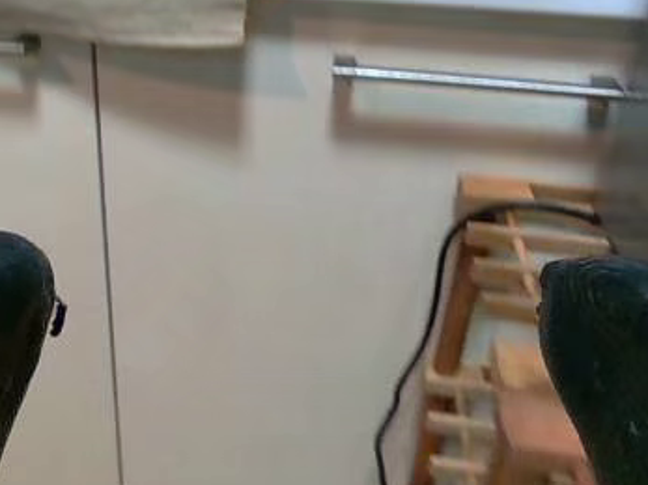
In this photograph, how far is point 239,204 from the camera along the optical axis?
0.625m

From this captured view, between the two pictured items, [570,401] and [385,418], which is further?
[385,418]

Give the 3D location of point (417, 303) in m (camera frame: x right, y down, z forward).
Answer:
(0.077, 0.050, 0.656)

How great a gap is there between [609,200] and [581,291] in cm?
46.0

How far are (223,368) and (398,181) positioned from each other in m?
0.253

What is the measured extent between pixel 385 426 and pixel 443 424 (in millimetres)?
76

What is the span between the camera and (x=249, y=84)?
0.572 m

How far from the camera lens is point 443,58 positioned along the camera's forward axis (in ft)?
1.809

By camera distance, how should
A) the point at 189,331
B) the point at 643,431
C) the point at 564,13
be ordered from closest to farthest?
the point at 643,431 → the point at 564,13 → the point at 189,331

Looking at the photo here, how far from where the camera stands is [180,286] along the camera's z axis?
2.209 feet

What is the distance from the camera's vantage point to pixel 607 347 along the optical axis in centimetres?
9.0

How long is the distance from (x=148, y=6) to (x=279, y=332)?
0.311 meters

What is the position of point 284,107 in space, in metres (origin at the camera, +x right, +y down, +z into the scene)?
(-0.031, -0.105, 0.578)

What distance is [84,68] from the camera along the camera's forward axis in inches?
22.72

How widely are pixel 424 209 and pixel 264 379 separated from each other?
23.2 cm

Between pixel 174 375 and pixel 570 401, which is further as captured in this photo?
pixel 174 375

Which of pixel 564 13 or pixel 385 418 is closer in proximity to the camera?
pixel 564 13

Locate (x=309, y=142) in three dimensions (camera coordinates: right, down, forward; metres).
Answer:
(-0.012, -0.079, 0.591)

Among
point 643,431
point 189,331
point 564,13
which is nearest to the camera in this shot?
point 643,431

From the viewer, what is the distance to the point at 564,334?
100 mm

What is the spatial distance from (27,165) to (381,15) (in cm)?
32.3

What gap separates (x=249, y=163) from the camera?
60.6cm

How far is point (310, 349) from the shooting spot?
693 millimetres
